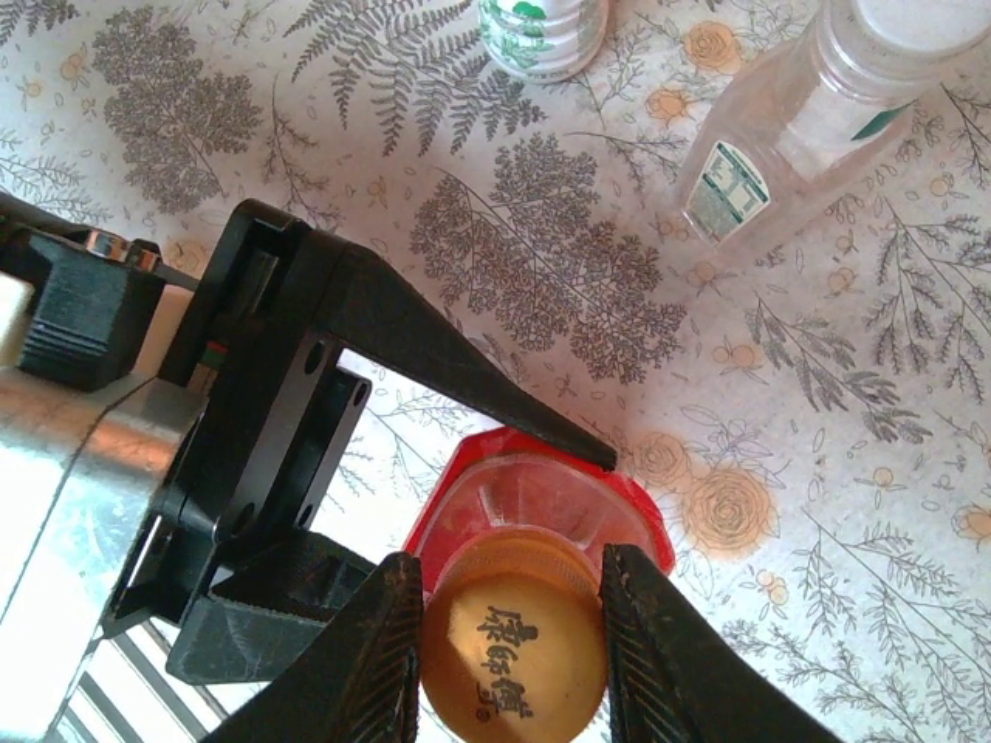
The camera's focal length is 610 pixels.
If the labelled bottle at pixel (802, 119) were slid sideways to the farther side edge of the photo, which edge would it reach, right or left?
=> left
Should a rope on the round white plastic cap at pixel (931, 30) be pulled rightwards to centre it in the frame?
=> no
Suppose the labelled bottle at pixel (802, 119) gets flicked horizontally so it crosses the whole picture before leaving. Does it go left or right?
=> left
